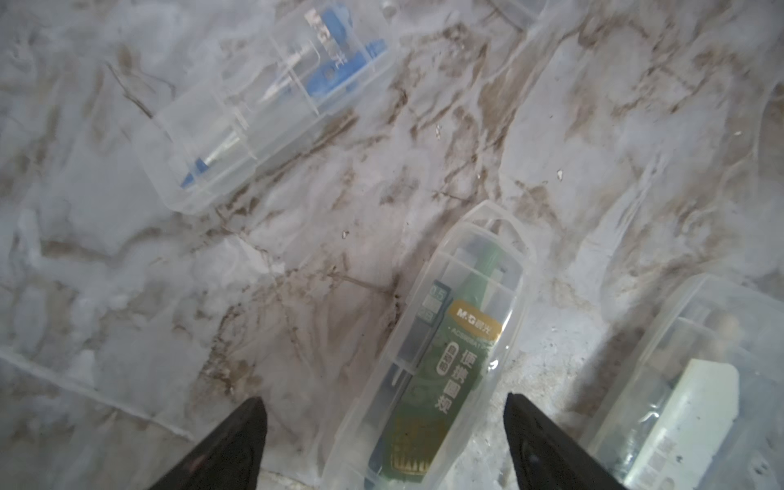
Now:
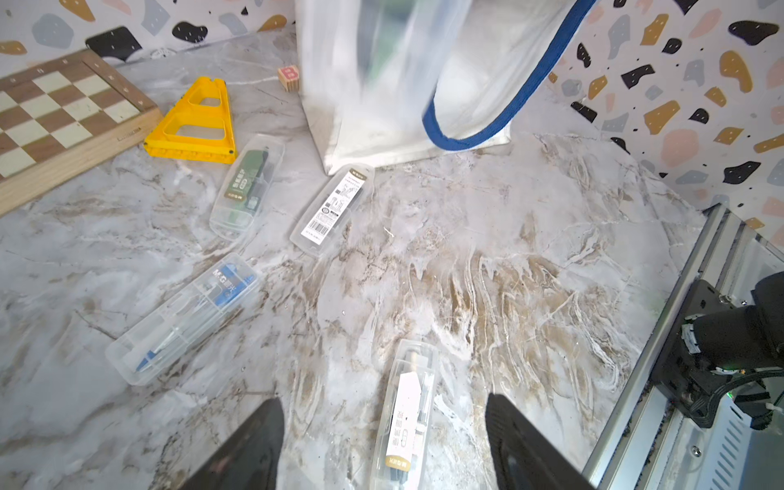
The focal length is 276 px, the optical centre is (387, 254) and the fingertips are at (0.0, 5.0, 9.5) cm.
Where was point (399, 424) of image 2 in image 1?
[657, 464]
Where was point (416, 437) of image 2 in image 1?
out of view
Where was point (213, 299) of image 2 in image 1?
[303, 79]
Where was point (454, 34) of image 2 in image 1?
out of view
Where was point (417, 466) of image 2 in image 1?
out of view
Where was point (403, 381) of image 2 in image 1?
[698, 376]
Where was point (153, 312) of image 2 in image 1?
[202, 85]
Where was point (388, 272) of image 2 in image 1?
[702, 98]
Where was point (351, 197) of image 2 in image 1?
out of view
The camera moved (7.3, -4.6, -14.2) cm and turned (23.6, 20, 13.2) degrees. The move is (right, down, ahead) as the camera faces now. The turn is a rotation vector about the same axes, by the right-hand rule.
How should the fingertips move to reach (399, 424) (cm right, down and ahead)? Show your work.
Match in image 1: (657, 464)
Lens distortion: small
Without the rotation = (657, 464) rotated by (-23.6, -20, -13.2) degrees = (626, 531)
Parallax in x = 626 - 399 = 227 px
Pixels from centre = 626 - 387 = 239 px
Depth = (focal length * move right - pixels from centre * move ahead) / parallax = (276 * 7.3 - 239 * (-14.2)) / 227 = (2014.8 - (-3393.8)) / 227 = 5408.6 / 227 = 23.8 cm
Right of the camera ≈ 1.0 cm
Down from the camera ≈ 13.7 cm
Offset = (right, down, depth) - fingertips = (1.0, 13.7, 23.8) - (0.0, 5.0, 9.5) = (1.0, 8.7, 14.3) cm
Is that point where the fingertips would close? no
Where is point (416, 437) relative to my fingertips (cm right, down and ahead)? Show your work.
Match in image 1: out of view, so can't triangulate
Estimated depth ≈ 24.1 cm
Right of the camera ≈ 2.5 cm
Down from the camera ≈ 14.9 cm
Offset = (right, down, depth) - fingertips = (2.5, 14.9, 24.1) - (0.0, 5.0, 9.5) = (2.5, 9.9, 14.6) cm
Is that point where the fingertips would close? no
